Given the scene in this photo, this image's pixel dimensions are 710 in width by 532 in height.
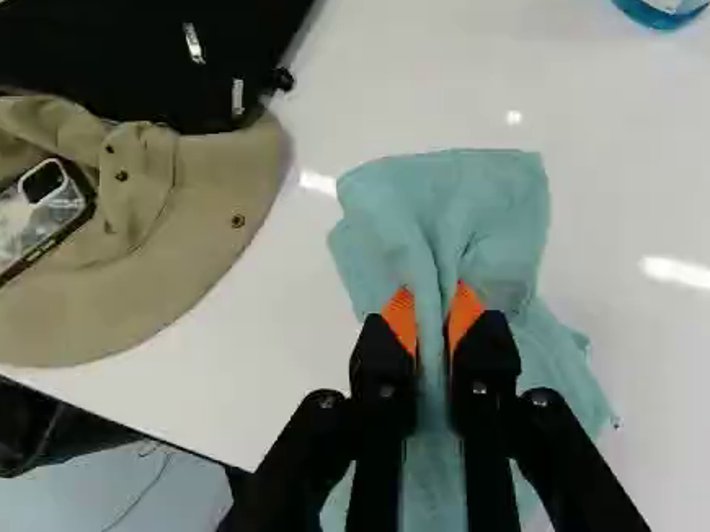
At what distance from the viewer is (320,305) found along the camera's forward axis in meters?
0.315

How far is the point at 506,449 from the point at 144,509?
1.234m

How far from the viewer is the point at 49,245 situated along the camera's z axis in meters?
0.378

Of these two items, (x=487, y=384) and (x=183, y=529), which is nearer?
(x=487, y=384)

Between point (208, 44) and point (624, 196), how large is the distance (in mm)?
392

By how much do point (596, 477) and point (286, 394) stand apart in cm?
23.6

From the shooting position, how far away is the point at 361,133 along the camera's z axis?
1.178 ft

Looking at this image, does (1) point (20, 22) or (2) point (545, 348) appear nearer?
(2) point (545, 348)

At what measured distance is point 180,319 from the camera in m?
0.340

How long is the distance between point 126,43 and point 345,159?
0.731ft

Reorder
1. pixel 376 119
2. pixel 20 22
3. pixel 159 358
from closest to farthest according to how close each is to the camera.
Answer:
pixel 159 358, pixel 376 119, pixel 20 22

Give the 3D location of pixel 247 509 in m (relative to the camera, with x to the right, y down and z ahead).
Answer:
(-0.025, 0.058, 0.104)

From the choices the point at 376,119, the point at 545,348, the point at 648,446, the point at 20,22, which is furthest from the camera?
the point at 20,22

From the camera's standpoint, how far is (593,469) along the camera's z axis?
0.096 metres

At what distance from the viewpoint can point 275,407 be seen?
0.983 feet

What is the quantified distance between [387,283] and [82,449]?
93.8 cm

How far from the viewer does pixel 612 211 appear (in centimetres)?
28.0

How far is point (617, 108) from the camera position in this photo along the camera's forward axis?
0.305 m

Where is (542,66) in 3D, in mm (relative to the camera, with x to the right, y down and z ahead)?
(181, -195, 338)

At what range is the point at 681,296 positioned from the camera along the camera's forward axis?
24.8 centimetres

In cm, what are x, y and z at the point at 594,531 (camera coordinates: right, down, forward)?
(5.4, 6.1, 8.5)

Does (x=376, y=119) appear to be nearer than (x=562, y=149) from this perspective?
No

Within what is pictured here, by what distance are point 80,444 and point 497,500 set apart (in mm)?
970
